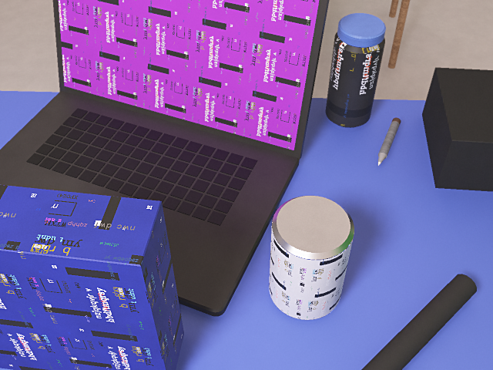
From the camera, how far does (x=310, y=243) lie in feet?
1.627

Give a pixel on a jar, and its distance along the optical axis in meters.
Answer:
[355, 69], 0.689 meters

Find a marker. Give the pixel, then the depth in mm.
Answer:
(388,139), 731 mm

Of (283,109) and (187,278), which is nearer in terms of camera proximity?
(187,278)

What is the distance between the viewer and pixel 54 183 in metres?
0.680

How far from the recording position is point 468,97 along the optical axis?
682 mm

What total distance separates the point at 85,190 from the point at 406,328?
1.273 ft

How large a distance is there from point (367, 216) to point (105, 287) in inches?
13.92

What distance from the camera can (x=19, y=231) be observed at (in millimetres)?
395

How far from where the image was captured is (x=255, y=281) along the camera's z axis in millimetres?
599

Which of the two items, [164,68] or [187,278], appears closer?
[187,278]

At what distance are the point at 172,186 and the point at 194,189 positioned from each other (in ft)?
0.089

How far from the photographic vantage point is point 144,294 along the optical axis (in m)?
0.401

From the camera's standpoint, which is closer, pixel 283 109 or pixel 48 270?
pixel 48 270

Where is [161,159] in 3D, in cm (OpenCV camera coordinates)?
(-10.5, -3.1, 70.5)

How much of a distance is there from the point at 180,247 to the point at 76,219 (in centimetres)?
22.3

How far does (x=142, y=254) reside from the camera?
15.00 inches

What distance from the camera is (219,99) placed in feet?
2.334

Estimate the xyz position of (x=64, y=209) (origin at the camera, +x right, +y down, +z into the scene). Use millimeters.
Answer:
(-130, 17, 409)
